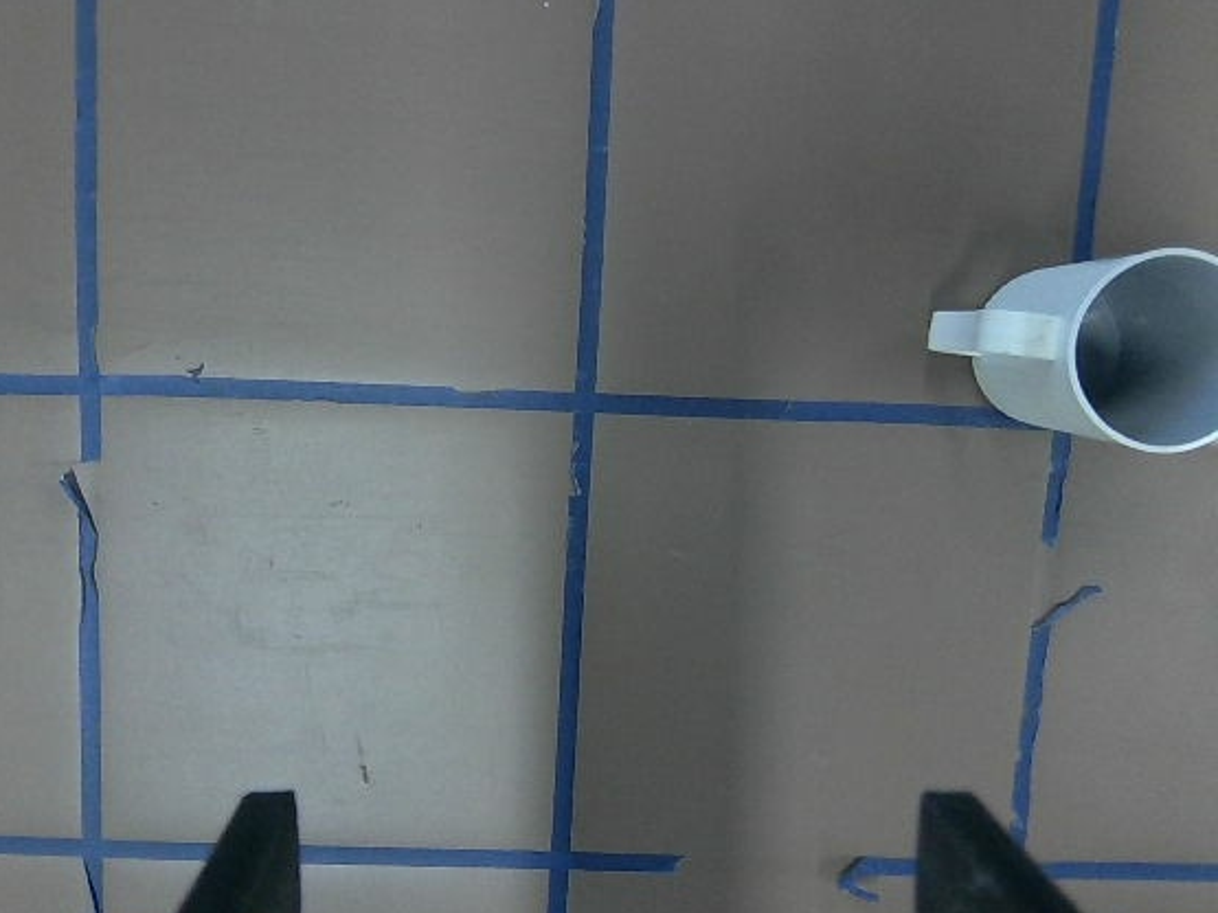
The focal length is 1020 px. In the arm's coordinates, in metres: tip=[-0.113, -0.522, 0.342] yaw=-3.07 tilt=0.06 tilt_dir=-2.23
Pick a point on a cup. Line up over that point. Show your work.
Cup: pixel (1109, 352)
Going straight down, the gripper lands at: (526, 517)
Error right in the image ≈ 0.287 m
Error up in the image ≈ 0.076 m
Image right, in the arm's axes = (cos(yaw), sin(yaw)) = (cos(-3.07), sin(-3.07)) = (-0.997, -0.072)
Image up, in the arm's axes = (-sin(yaw), cos(yaw)) = (0.072, -0.997)
Move = error right × image right + error up × image up = 0.287 × (-0.997, -0.072) + 0.076 × (0.072, -0.997) = (-0.281, -0.096) m
Goal = tip + move = (-0.113, -0.522) + (-0.281, -0.096) = (-0.394, -0.618) m
Distance to move = √((-0.281)² + (-0.096)²) = 0.297 m
Lined up to begin with (within 0.02 m)? 0.297 ≥ 0.02, so no
